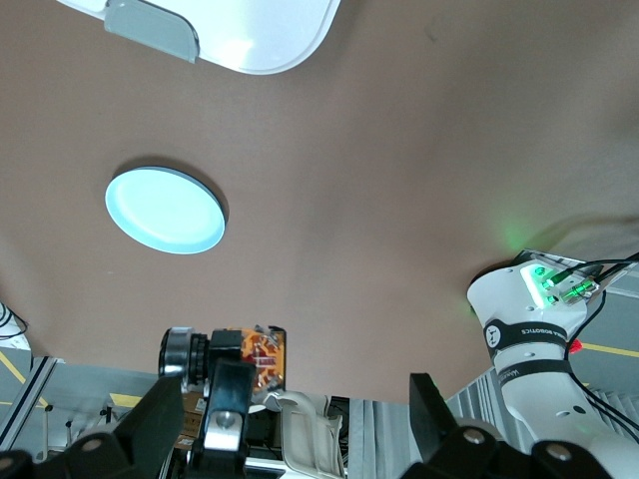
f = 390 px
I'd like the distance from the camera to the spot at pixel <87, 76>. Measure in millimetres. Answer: 465 mm.
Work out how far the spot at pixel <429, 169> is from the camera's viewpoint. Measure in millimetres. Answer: 546 mm.
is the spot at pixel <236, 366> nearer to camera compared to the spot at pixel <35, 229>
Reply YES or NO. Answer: YES.
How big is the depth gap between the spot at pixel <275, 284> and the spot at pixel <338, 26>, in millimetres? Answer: 350 mm.
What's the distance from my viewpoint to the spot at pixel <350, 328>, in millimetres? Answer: 876 mm.
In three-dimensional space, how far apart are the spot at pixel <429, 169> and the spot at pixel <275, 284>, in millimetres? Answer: 378 mm.
